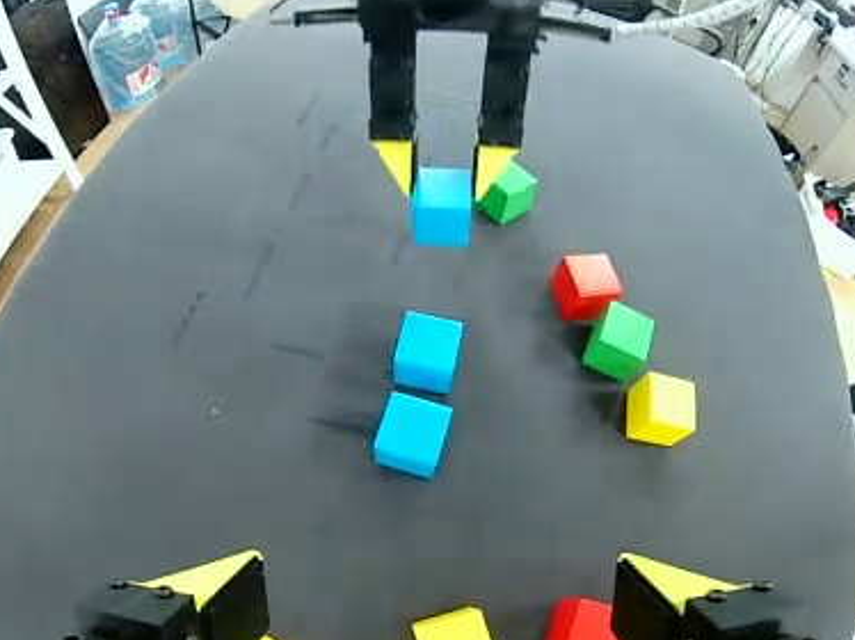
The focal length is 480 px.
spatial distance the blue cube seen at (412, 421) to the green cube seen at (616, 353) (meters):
0.12
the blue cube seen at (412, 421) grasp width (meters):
0.03
